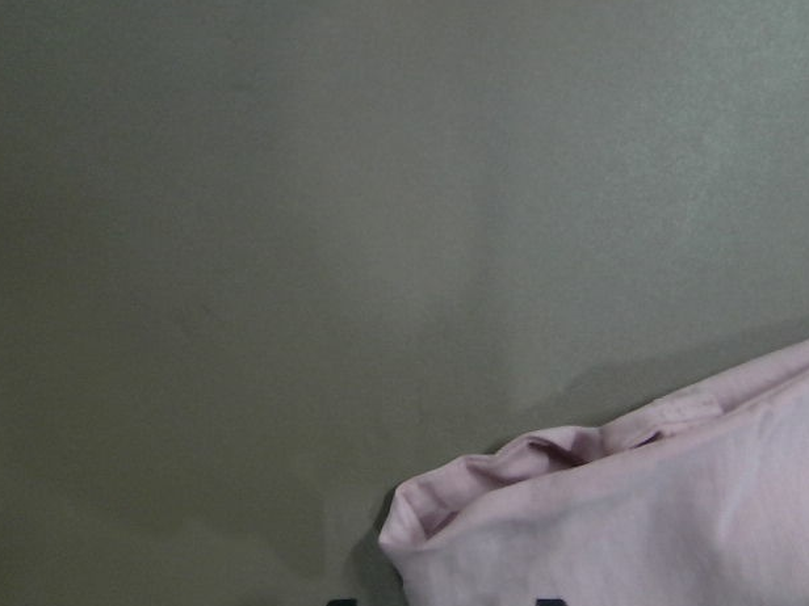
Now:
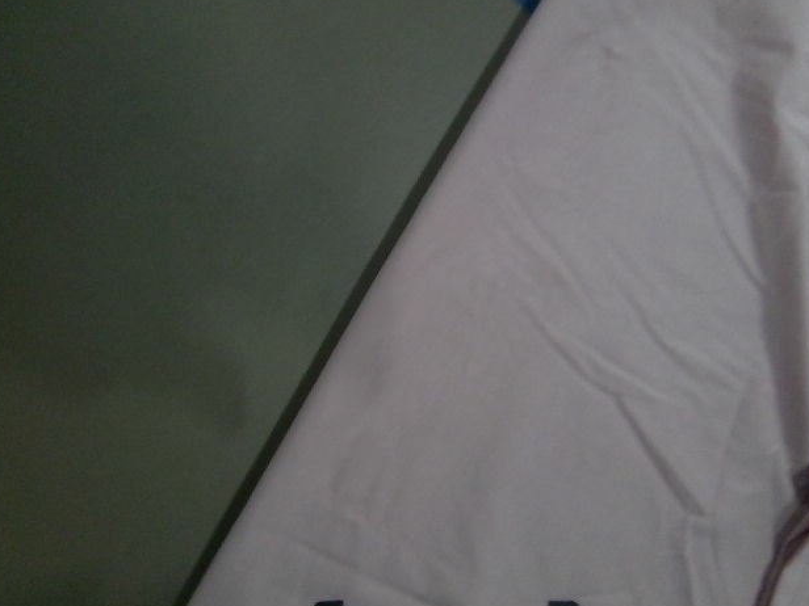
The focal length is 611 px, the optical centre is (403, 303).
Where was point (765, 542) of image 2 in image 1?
out of view
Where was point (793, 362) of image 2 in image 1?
out of view
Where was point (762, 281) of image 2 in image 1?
out of view
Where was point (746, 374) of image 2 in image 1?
out of view
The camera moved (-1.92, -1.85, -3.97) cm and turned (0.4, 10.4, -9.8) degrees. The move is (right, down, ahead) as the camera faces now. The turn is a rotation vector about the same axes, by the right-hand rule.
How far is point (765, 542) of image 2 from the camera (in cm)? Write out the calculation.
Match in image 1: out of view, so can't triangulate
Estimated depth ≈ 27.9 cm
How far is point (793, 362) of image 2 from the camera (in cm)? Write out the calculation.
Match in image 1: out of view, so can't triangulate
Estimated depth ≈ 28.6 cm
